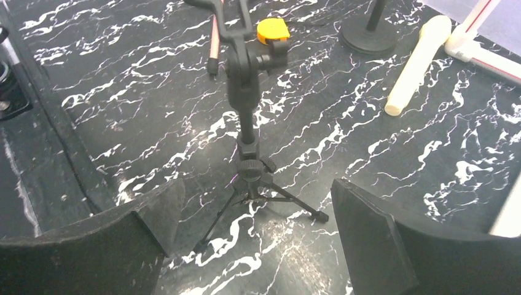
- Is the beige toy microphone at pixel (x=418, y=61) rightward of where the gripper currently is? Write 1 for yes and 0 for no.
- 1
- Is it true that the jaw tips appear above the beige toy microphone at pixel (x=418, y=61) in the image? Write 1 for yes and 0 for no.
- 0.
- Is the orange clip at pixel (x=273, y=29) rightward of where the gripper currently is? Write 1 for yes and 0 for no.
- 1
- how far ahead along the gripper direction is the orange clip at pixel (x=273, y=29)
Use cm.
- Approx. 41.2 centimetres.
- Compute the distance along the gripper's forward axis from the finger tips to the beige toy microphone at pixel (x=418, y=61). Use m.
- Roughly 0.314 metres ahead of the tips.
